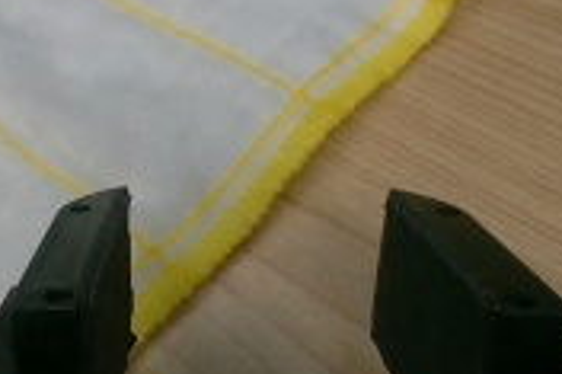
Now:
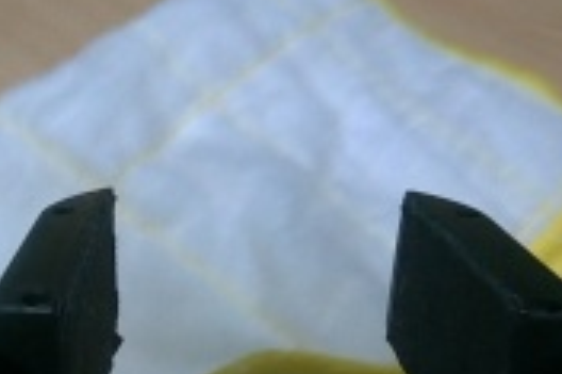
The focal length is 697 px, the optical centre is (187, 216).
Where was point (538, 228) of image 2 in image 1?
out of view
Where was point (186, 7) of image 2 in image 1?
out of view
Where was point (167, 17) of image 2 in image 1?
out of view
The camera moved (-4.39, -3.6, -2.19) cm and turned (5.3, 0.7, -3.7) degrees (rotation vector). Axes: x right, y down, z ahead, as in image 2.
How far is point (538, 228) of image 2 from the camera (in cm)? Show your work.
In image 1: out of view, so can't triangulate
Estimated depth ≈ 17.8 cm
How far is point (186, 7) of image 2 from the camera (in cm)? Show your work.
In image 1: out of view, so can't triangulate
Estimated depth ≈ 19.2 cm
